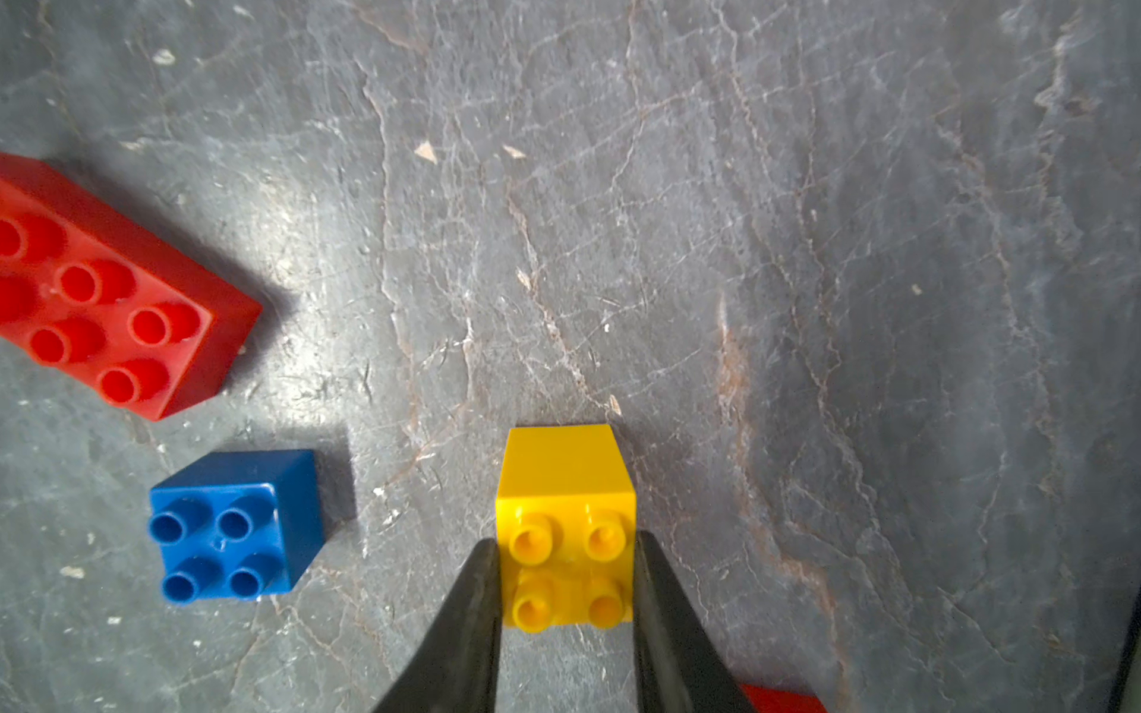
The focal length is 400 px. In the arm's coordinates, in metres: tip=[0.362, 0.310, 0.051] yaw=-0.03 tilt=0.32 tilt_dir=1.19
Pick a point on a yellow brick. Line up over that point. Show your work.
Yellow brick: pixel (564, 503)
Going straight down, the gripper lands at: (564, 573)
Error right in the picture ≈ -0.001 m
Error up in the picture ≈ 0.019 m
Picture right, in the arm's axes = (cos(yaw), sin(yaw)) = (cos(-0.03), sin(-0.03)) = (1.000, -0.030)
Picture up, in the arm's axes = (-sin(yaw), cos(yaw)) = (0.030, 1.000)
Move = error right × picture right + error up × picture up = -0.001 × (1.000, -0.030) + 0.019 × (0.030, 1.000) = (0.000, 0.019) m
Goal = tip + move = (0.362, 0.310) + (0.000, 0.019) = (0.362, 0.329) m
Distance to move = √(0.000² + 0.019²) = 0.019 m
Lined up before moving (within 0.02 m)? 0.019 < 0.02, so yes
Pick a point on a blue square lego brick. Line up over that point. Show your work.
Blue square lego brick: pixel (235, 521)
Going straight down, the gripper lands at: (564, 573)
Error right in the picture ≈ -0.084 m
Error up in the picture ≈ 0.004 m
Picture right, in the arm's axes = (cos(yaw), sin(yaw)) = (cos(-0.03), sin(-0.03)) = (1.000, -0.030)
Picture up, in the arm's axes = (-sin(yaw), cos(yaw)) = (0.030, 1.000)
Move = error right × picture right + error up × picture up = -0.084 × (1.000, -0.030) + 0.004 × (0.030, 1.000) = (-0.084, 0.007) m
Goal = tip + move = (0.362, 0.310) + (-0.084, 0.007) = (0.278, 0.317) m
Distance to move = √((-0.084)² + 0.007²) = 0.084 m
Lined up before moving (within 0.02 m)? 0.084 ≥ 0.02, so no
